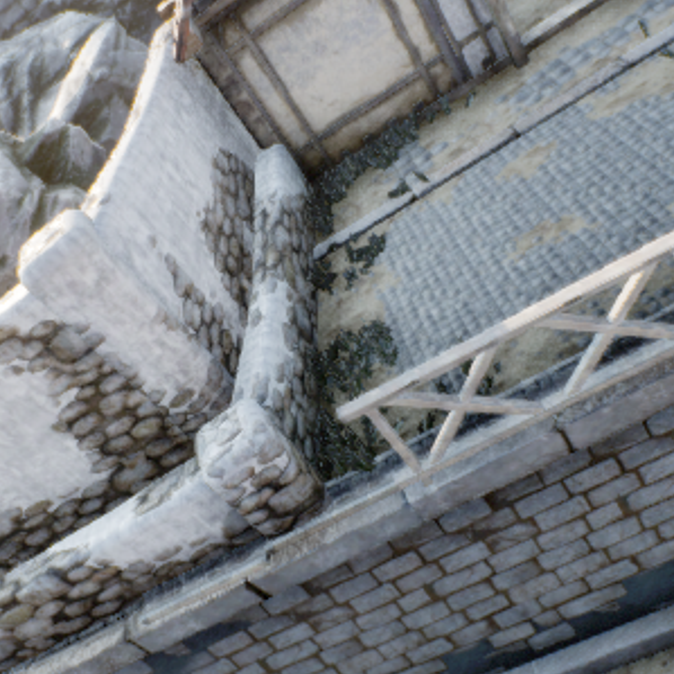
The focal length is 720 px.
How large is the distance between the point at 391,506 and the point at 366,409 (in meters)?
1.22

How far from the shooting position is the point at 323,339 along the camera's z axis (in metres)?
8.61

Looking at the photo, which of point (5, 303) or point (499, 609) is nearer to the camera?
point (5, 303)

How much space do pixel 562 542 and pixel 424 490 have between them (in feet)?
5.51

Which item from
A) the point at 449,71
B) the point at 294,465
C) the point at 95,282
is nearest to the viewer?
the point at 95,282

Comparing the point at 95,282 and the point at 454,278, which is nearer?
the point at 95,282

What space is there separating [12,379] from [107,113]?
38.6ft

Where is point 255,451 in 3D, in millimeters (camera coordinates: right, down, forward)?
(-724, 993, 6166)

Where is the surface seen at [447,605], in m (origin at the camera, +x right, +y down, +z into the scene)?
(1.08, 2.72, 7.48)

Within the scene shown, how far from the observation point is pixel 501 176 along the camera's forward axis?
8934 mm

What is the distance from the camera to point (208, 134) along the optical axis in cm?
955

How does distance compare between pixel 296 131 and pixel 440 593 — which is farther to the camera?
pixel 296 131

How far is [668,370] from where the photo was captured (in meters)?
6.07

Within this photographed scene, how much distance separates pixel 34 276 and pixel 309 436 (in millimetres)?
3098

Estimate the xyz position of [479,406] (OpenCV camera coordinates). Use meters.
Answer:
(1.11, 0.57, 5.98)

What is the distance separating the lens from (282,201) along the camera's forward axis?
959 centimetres

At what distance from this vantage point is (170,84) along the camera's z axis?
9056 millimetres

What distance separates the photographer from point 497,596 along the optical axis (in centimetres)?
747

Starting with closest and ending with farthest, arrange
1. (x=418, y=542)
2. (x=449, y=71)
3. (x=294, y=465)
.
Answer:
(x=294, y=465)
(x=418, y=542)
(x=449, y=71)

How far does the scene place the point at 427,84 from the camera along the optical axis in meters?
10.6

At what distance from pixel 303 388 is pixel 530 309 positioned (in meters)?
2.87

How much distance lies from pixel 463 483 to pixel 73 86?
1471 centimetres

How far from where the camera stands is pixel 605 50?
31.5 feet
